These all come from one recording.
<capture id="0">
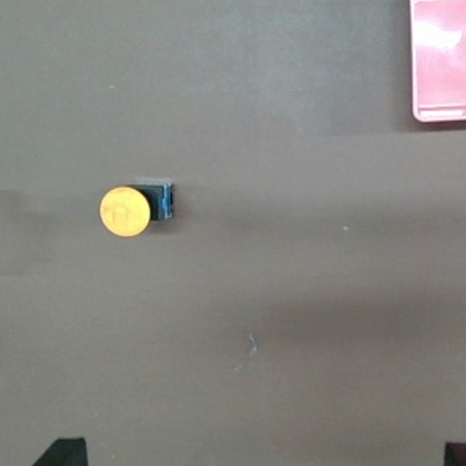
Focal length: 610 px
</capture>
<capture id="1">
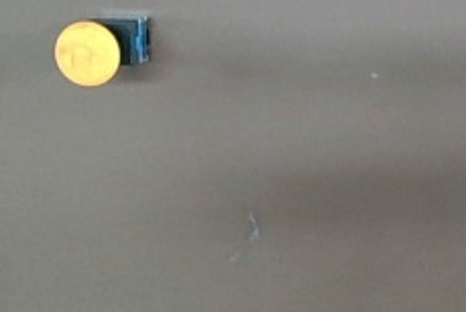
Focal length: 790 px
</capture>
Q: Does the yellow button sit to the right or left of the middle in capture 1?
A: left
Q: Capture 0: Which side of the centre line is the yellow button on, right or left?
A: left
